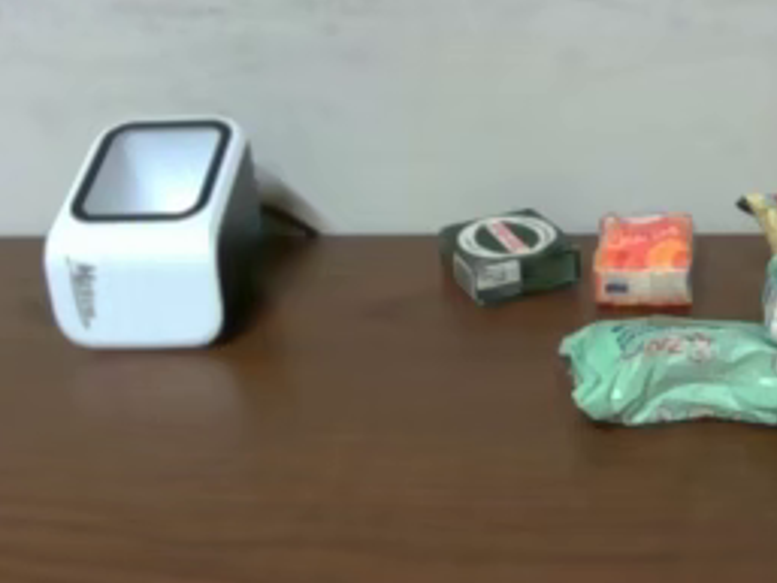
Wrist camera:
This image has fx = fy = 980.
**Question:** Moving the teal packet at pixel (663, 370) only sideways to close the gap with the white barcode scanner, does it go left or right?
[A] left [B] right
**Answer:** A

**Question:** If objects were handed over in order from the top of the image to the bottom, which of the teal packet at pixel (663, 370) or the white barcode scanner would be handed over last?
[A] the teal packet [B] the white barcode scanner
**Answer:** A

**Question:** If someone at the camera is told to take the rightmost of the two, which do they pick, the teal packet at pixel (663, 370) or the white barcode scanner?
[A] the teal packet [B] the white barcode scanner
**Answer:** A

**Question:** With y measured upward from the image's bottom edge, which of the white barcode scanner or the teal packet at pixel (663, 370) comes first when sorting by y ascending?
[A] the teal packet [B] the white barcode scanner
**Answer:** A

